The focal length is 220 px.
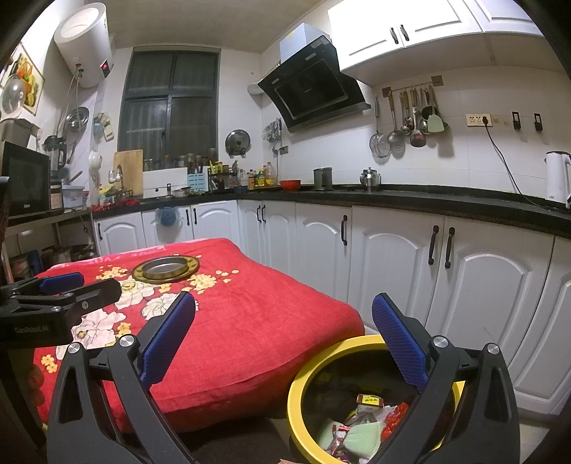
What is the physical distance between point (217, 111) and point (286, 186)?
1.558 metres

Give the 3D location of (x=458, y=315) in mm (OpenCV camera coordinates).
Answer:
(566, 263, 508)

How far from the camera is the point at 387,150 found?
1.199 metres

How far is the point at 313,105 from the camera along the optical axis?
1516 millimetres

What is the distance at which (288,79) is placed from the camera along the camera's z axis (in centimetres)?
143.7

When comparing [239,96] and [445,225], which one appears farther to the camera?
[239,96]

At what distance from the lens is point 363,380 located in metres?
0.348

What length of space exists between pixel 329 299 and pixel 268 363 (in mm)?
193

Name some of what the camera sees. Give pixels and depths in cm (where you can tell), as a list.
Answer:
- white kettle (557, 178)
- red floral cloth (250, 321): 33.9 cm
- red bowl (290, 186)
- yellow bin (296, 389): 25.0 cm

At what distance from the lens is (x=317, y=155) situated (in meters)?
1.760

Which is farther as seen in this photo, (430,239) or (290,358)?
(430,239)

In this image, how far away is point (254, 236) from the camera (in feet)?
5.578

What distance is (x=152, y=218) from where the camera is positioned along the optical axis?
1.496 metres

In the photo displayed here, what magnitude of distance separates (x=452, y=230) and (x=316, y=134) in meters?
1.487

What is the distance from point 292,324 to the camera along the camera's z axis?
326 mm

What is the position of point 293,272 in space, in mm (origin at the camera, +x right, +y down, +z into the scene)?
(56, 235, 1327)

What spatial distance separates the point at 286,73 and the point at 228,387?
6.125ft

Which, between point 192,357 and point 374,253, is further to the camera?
point 374,253
